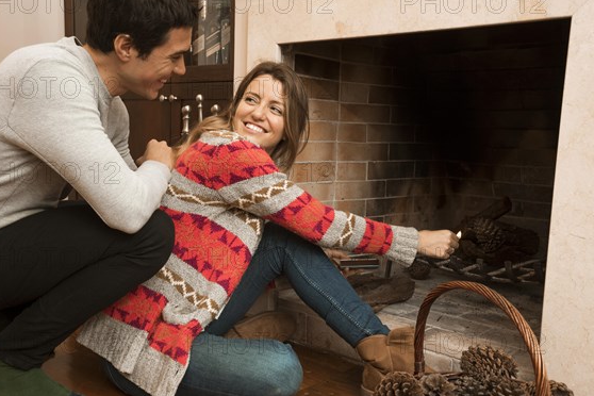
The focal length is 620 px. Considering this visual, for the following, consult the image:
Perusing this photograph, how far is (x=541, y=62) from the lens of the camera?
2.04 m

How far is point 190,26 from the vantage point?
4.20ft

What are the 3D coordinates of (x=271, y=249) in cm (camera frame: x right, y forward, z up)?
(-6, 147, -12)

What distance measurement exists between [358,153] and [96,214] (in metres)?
1.02

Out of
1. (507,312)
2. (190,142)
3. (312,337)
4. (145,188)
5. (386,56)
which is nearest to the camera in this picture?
(507,312)

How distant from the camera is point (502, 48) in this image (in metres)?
2.11

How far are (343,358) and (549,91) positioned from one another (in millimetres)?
1118

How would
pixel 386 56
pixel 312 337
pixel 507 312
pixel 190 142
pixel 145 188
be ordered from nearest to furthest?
pixel 507 312 → pixel 145 188 → pixel 190 142 → pixel 312 337 → pixel 386 56

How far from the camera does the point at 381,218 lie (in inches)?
85.3

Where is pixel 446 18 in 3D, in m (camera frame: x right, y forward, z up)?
(0.35, 1.45, 0.42)

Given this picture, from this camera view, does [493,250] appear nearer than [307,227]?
No

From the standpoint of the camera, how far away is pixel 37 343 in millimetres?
1262

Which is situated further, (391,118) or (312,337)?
(391,118)

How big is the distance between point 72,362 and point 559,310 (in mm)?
1189

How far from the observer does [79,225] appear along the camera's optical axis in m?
1.24

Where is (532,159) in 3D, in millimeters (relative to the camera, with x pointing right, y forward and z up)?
(807, 2125, 133)

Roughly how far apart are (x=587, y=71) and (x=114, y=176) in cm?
95

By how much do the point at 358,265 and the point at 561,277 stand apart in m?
0.74

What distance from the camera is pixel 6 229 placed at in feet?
3.97

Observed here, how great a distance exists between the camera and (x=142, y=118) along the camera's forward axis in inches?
89.4

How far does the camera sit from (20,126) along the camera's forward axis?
3.60ft

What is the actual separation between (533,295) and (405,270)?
1.37ft

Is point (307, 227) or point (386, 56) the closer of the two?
point (307, 227)
